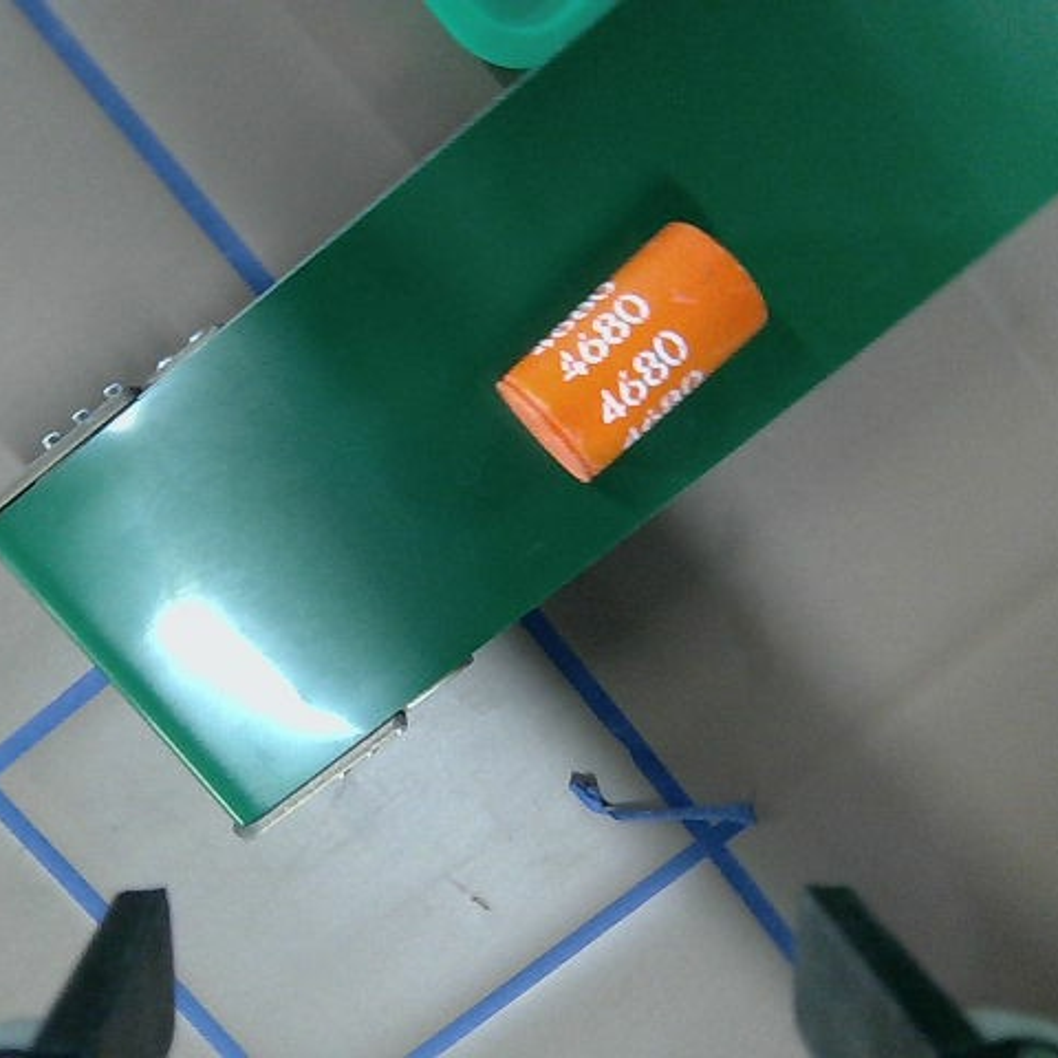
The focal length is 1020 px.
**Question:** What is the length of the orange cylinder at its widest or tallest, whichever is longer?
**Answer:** 89 mm.

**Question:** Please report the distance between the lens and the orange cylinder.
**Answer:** 339 mm.

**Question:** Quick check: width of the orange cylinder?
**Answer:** 47 mm.

